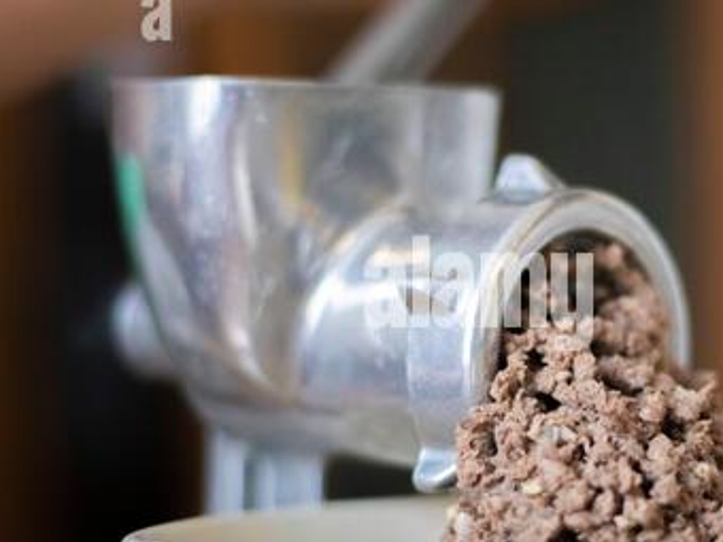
Find the true width of the metal meat grinder located at (x=309, y=256).
11.2 centimeters
When you look at this picture and think about how far things are from the camera, which would you say is nearer, the metal meat grinder located at (x=309, y=256) or the ground meat located at (x=613, y=445)?
The ground meat
Estimate the true distance between the ground meat located at (x=613, y=445) and the metal meat grinder located at (x=309, y=256).
13.0 centimeters
